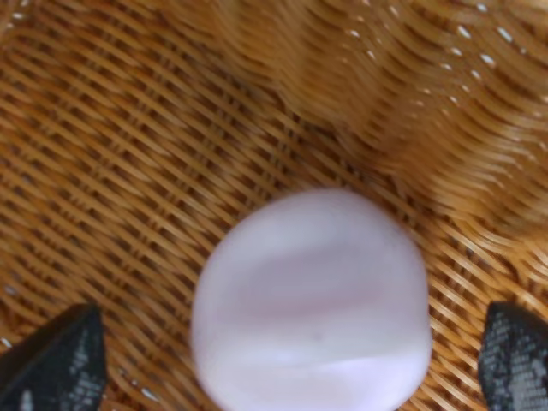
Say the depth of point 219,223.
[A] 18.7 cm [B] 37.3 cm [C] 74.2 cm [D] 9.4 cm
[A]
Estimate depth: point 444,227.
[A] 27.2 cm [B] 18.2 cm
[B]
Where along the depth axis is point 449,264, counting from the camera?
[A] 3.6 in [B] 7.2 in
[B]
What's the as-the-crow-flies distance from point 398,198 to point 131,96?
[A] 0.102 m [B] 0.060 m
[A]
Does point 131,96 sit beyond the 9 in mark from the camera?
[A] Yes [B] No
[B]
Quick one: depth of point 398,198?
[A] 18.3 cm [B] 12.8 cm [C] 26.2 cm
[A]
